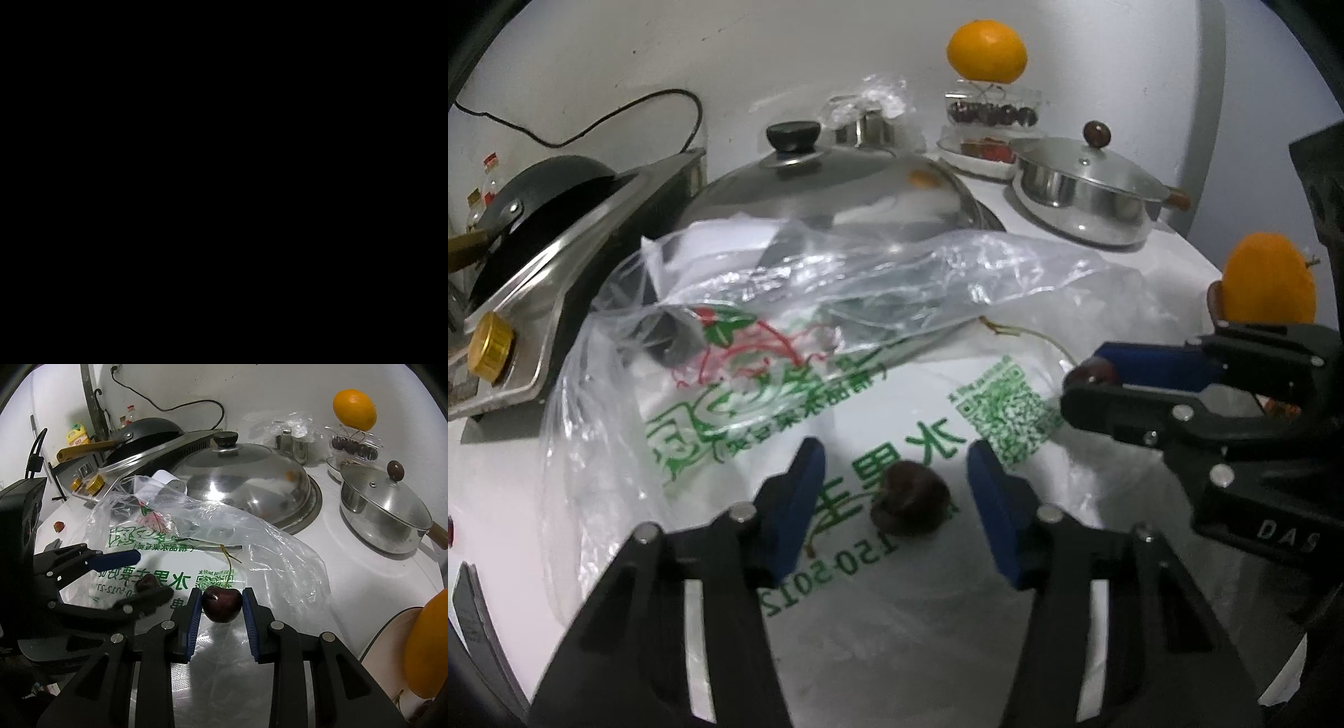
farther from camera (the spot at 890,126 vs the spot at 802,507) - The spot at 890,126.
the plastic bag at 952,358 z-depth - 17.8 centimetres.
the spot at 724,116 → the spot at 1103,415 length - 56.5 centimetres.
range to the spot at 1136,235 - 24.2 centimetres.
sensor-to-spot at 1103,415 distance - 10.2 centimetres.
